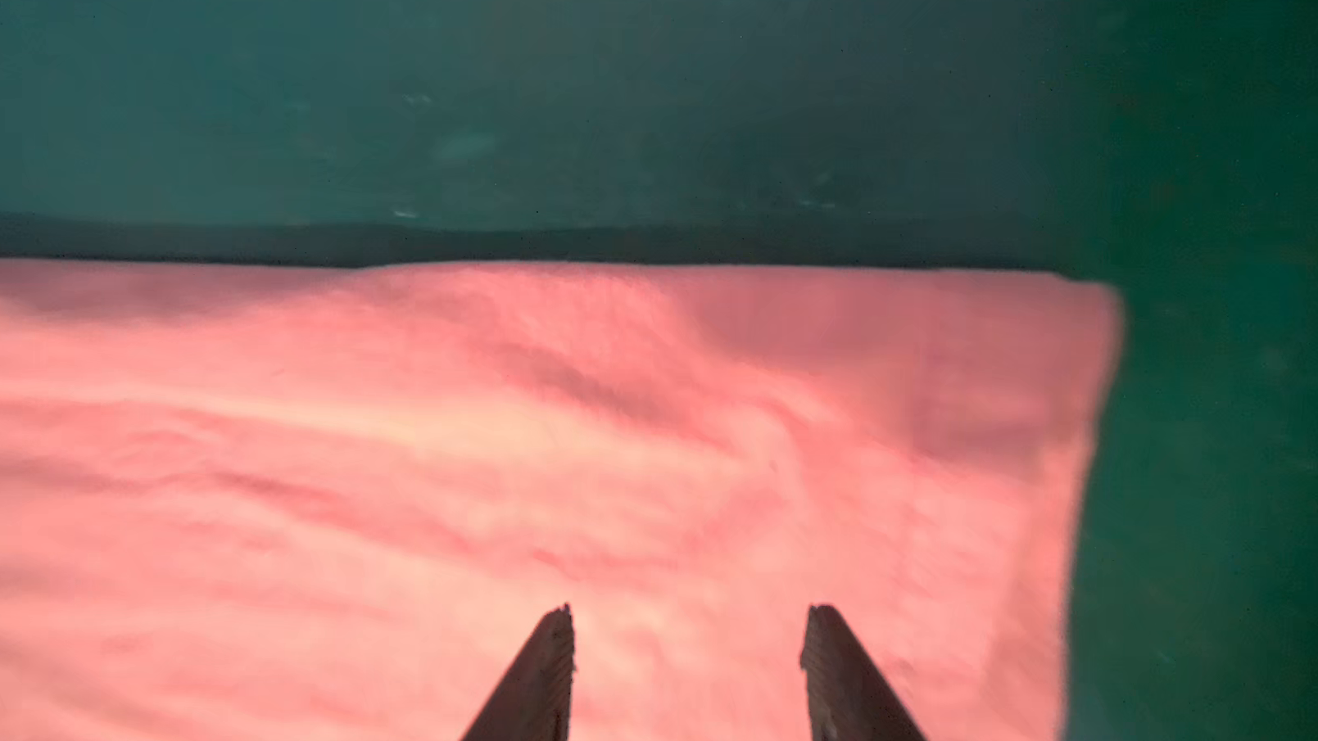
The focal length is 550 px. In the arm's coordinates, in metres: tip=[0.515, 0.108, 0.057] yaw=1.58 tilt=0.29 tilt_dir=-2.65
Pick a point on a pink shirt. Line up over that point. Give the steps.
Pink shirt: at (400, 466)
Going straight down, the gripper lands at: (691, 532)
Gap right in the picture ~ -0.071 m
Gap up in the picture ~ 0.013 m
Picture right, in the arm's axes = (cos(yaw), sin(yaw)) = (cos(1.58), sin(1.58)) = (-0.009, 1.000)
Picture up, in the arm's axes = (-sin(yaw), cos(yaw)) = (-1.000, -0.009)
Move = gap right * picture right + gap up * picture up = -0.071 * (-0.009, 1.000) + 0.013 * (-1.000, -0.009) = (-0.012, -0.071) m
Target = tip + move = (0.515, 0.108) + (-0.012, -0.071) = (0.503, 0.037) m
Length of the move = sqrt((-0.012)**2 + (-0.071)**2) = 0.072 m
Lined up already (within 0.02 m)? 0.072 >= 0.02, so no
